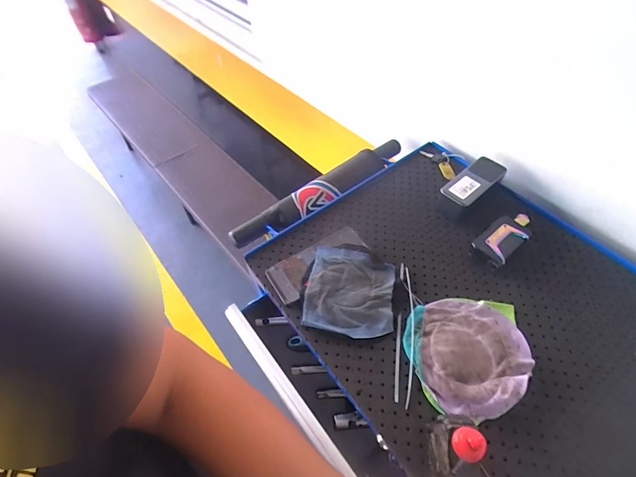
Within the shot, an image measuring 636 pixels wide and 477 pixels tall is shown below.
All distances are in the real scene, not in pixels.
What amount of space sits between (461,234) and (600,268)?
21.0cm

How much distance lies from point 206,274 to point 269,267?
1.499 meters

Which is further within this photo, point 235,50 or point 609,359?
point 235,50

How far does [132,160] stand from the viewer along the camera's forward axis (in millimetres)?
2375

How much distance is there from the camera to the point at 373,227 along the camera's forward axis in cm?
61.8

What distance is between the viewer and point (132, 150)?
7.855 ft

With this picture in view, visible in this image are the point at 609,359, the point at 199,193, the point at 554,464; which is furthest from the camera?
the point at 199,193

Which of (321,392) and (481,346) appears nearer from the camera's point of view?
(481,346)

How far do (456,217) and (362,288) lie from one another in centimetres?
22.1

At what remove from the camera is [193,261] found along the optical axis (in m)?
2.035

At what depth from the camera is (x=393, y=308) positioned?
514mm

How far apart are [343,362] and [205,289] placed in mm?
1581

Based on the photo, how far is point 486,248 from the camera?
0.550 metres

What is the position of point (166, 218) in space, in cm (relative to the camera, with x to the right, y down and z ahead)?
(-93.8, -12.1, 215.2)

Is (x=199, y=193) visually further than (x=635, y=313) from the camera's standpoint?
Yes

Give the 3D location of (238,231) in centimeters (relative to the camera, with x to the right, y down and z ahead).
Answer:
(-15.3, -1.3, 67.4)

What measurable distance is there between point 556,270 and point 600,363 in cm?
14.3

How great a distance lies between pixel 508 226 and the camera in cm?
56.3

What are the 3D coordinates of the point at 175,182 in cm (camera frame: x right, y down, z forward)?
(-66.6, -26.3, 163.0)

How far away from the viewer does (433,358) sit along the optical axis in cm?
45.7

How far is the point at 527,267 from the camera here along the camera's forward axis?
553mm

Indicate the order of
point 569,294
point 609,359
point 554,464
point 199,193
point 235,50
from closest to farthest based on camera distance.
1. point 554,464
2. point 609,359
3. point 569,294
4. point 199,193
5. point 235,50

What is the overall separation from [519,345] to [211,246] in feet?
6.019
